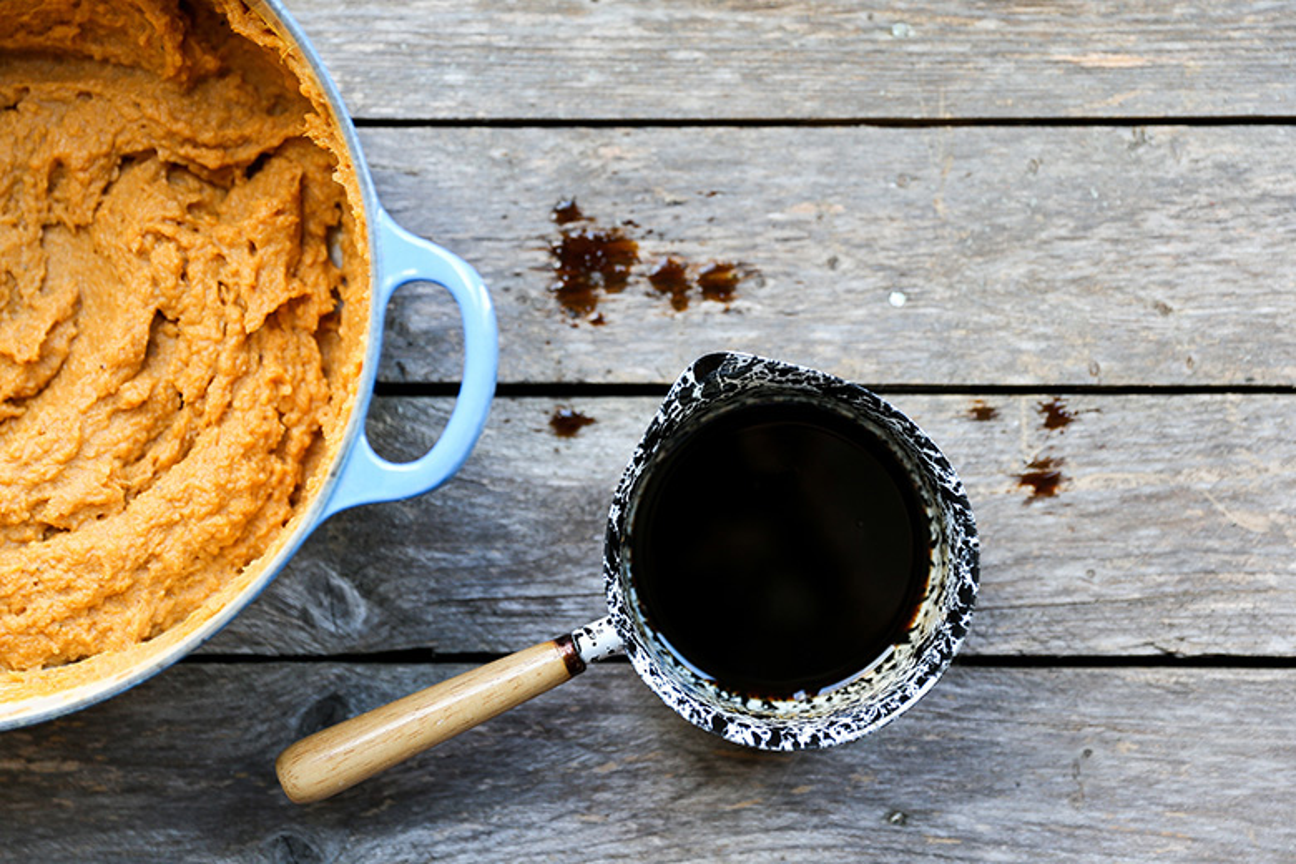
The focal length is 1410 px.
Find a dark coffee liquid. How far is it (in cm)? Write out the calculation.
Position in the image: (780, 549)
Edge pixels: (630, 565), (926, 532)
Size in pixels = sqrt((926 - 630)^2 + (565 - 532)^2) = 298 px
Physical size ≈ 10.2 cm
Depth = focal length * physical size / size in pixels = 1410 * 10.2 / 298 = 48.3 cm
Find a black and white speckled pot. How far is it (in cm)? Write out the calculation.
Position in the image: (652, 653)
Edge pixels: (283, 778), (966, 499)
Size in pixels = sqrt((966 - 283)^2 + (778 - 499)^2) = 738 px
Physical size ≈ 23.6 cm
Depth = focal length * physical size / size in pixels = 1410 * 23.6 / 738 = 45.1 cm
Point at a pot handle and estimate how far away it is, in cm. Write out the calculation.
Position in the image: (437, 715)
Edge pixels: (281, 785), (617, 635)
Size in pixels = sqrt((617 - 281)^2 + (785 - 635)^2) = 368 px
Physical size ≈ 11.7 cm
Depth = focal length * physical size / size in pixels = 1410 * 11.7 / 368 = 44.8 cm
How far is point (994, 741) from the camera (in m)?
0.516
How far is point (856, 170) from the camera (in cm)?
51.7
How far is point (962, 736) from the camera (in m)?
0.516
